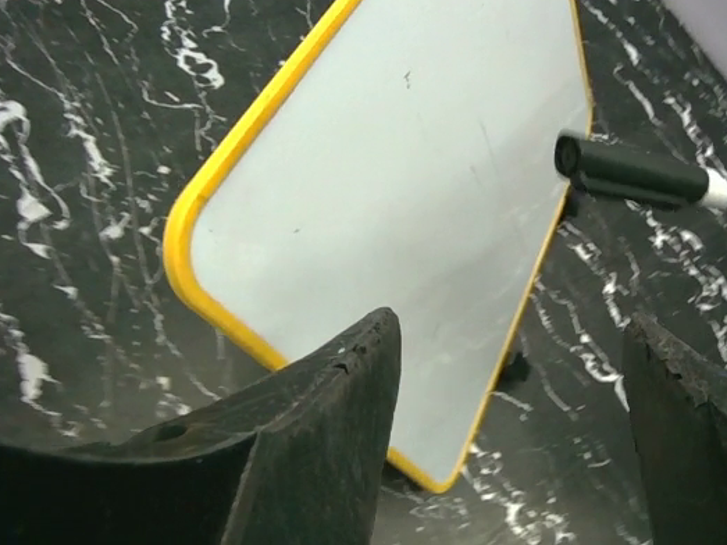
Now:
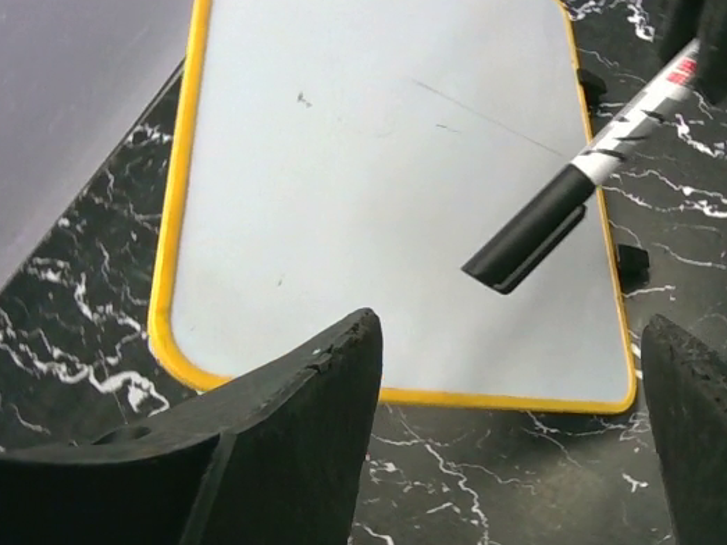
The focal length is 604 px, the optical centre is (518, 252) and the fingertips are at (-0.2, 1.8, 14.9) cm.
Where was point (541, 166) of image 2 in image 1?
[505, 245]
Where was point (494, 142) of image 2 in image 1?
[492, 205]
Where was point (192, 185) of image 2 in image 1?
[290, 100]
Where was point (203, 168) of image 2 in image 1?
[307, 91]
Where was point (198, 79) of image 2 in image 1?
[352, 7]
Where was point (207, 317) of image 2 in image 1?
[228, 227]
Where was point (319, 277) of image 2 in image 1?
[326, 247]
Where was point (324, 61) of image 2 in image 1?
[438, 57]
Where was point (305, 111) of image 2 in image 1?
[402, 90]
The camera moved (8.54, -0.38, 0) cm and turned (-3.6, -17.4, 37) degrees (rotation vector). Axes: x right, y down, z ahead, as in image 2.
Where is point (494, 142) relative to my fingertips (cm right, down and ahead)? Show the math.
Match in image 1: (492, 205)
Lens distortion: small
With the camera's turn undone = (492, 205) rotated by (3.6, 17.4, -37) degrees = (630, 135)
Disparity in x = 630 - 494 = 136 px
Pixels from centre = 630 - 518 = 112 px
Depth = (focal length * move right - pixels from centre * move ahead) / disparity = (604 * 8.54 - 112 * 0) / 136 = (5158.16 - 0) / 136 = 5158.16 / 136 = 37.9 cm
Right of the camera = (x - centre x) * depth / focal length = (494 - 518) * 37.9 / 604 = -1.5 cm
Down from the camera = (y - centre y) * depth / focal length = (142 - 252) * 37.9 / 604 = -6.9 cm
Offset = (right, down, depth) - fingertips = (-1.5, -6.9, 37.9) - (-0.2, 1.8, 14.9) = (-1.3, -8.7, 23.0) cm
Between the fingers? no
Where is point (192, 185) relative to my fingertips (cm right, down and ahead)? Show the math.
Match in image 1: (290, 100)
Lens distortion: small
With the camera's turn undone = (290, 100) rotated by (3.6, 17.4, -37) degrees = (418, 178)
Disparity in x = 418 - 192 = 226 px
Pixels from centre = 418 - 518 = -100 px
Depth = (focal length * move right - pixels from centre * move ahead) / disparity = (604 * 8.54 - (-100) * 0) / 226 = (5158.16 - 0) / 226 = 5158.16 / 226 = 22.8 cm
Right of the camera ~ -12.5 cm
Down from the camera ~ -2.5 cm
Offset = (right, down, depth) - fingertips = (-12.5, -2.5, 22.8) - (-0.2, 1.8, 14.9) = (-12.3, -4.3, 7.9) cm
Between the fingers? no
